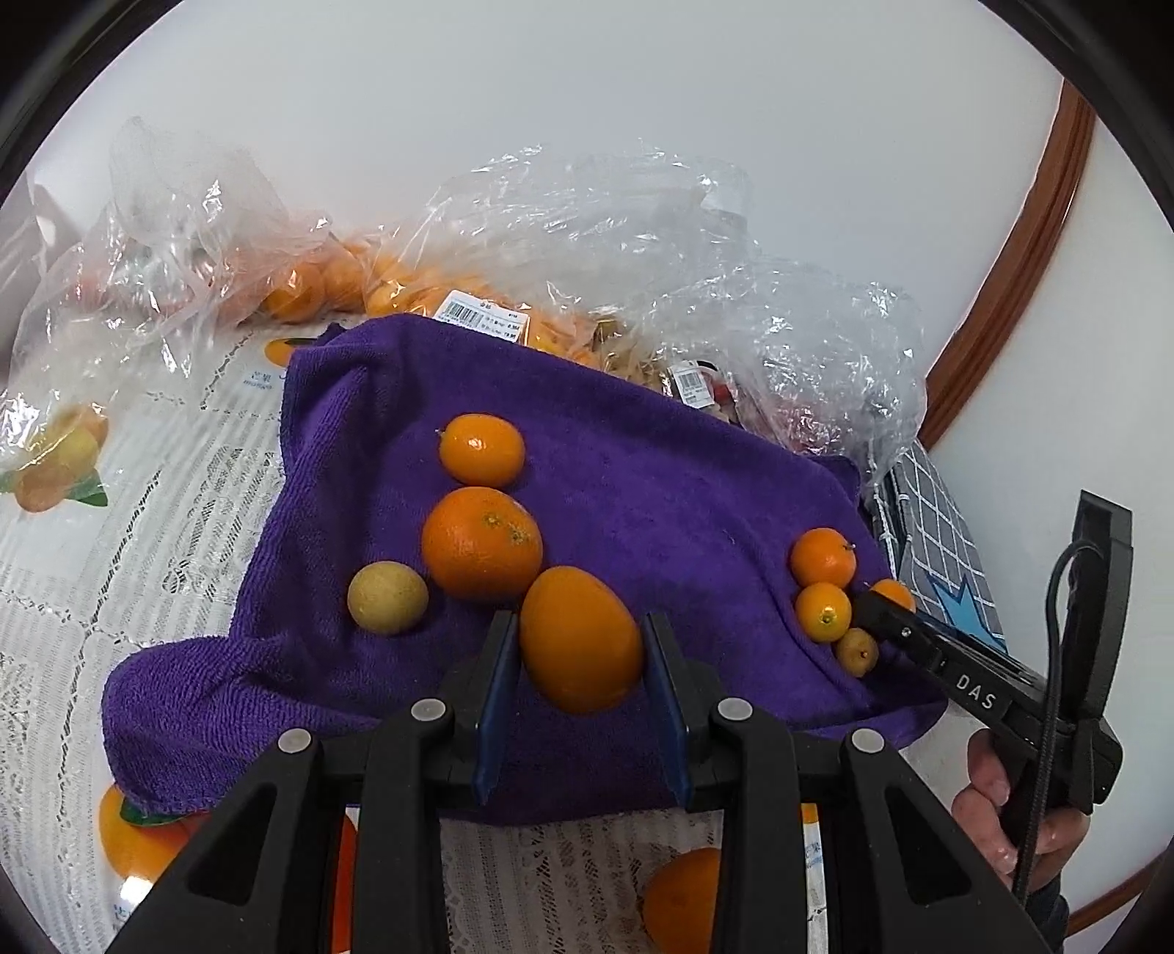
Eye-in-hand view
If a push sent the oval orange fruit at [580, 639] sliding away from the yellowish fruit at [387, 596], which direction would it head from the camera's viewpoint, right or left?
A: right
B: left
A
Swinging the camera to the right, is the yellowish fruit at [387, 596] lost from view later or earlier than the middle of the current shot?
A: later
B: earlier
B
